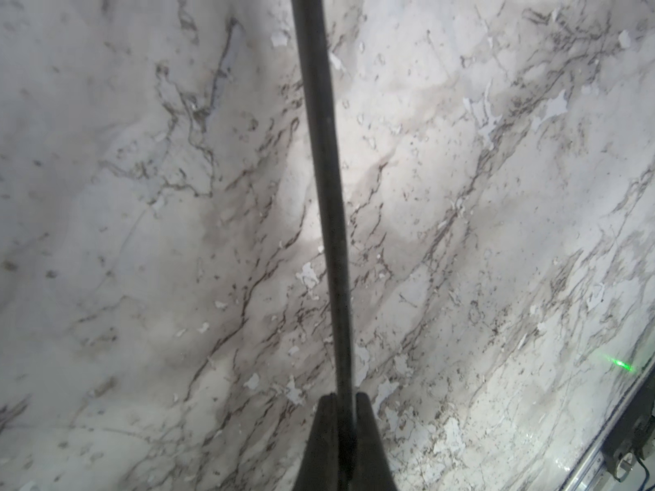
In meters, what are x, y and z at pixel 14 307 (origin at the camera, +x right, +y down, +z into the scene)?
(-0.095, 0.018, 0.086)

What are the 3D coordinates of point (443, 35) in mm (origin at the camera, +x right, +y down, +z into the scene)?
(52, -88, 124)

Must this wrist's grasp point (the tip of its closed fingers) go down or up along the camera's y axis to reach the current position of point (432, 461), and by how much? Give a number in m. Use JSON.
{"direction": "down", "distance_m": 0.083}

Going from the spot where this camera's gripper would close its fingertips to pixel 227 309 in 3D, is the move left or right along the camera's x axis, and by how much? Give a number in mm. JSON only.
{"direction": "left", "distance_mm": 42}

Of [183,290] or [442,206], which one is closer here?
[183,290]

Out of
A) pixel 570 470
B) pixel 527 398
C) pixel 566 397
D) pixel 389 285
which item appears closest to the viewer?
pixel 389 285

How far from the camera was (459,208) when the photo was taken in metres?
0.147

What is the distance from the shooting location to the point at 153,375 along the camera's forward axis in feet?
0.342

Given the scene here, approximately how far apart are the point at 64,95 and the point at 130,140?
18mm

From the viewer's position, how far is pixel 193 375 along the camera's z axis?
0.360 ft

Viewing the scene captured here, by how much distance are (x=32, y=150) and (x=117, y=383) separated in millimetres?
75

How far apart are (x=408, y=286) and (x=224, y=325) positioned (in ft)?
0.296

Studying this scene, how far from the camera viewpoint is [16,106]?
78 millimetres

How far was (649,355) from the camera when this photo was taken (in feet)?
0.976

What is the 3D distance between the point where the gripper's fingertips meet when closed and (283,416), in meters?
0.048

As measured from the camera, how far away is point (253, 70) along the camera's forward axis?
0.098 metres

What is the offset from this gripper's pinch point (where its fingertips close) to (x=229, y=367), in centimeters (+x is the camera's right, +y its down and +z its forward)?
(-4.3, -0.4, 2.0)

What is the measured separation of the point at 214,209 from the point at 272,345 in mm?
59

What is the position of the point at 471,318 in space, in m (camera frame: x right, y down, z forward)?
(0.089, 0.043, 0.167)

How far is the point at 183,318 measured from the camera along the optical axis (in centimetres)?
10.4

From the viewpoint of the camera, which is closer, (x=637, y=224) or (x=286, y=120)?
(x=286, y=120)

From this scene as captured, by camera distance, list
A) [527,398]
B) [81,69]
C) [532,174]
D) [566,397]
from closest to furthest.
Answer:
[81,69]
[532,174]
[527,398]
[566,397]

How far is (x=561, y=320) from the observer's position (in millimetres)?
209

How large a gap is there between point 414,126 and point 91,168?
12.3 cm

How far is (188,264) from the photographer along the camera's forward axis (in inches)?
4.01

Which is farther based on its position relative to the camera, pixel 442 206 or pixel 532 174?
pixel 532 174
